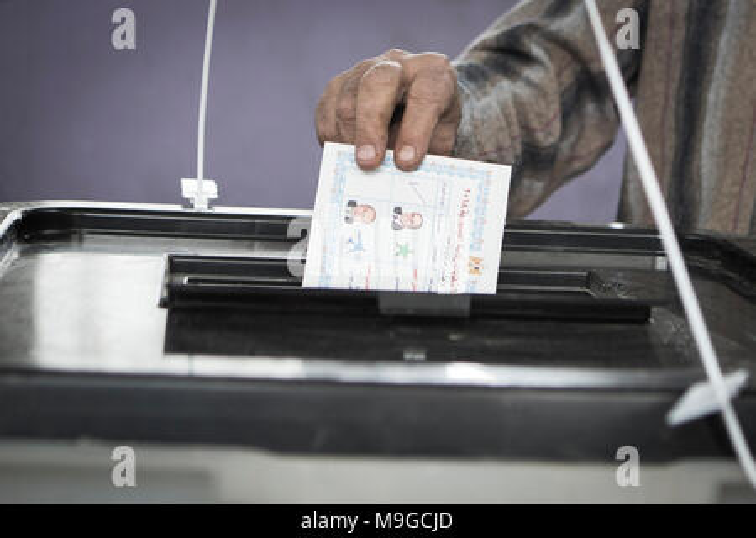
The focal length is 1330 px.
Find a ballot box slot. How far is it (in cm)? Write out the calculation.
Position in the image: (298, 301)
Edge pixels: (163, 284), (651, 305)
Size in pixels = √((651 - 163)² + (305 - 284)²) = 488 px
True size ≈ 29.0 cm
Distance from the camera = focal length × true size / size in pixels = 1330 × 29.0 / 488 = 79.0 cm
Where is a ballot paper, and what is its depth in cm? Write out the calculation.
Position in the image: (407, 226)
Edge pixels: (311, 227), (503, 222)
Size in pixels = √((503 - 311)² + (227 - 222)²) = 192 px
True size ≈ 12.2 cm
Distance from the camera = focal length × true size / size in pixels = 1330 × 12.2 / 192 = 84.5 cm
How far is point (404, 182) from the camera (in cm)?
84.8
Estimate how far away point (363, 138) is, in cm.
84.5
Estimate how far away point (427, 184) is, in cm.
84.7
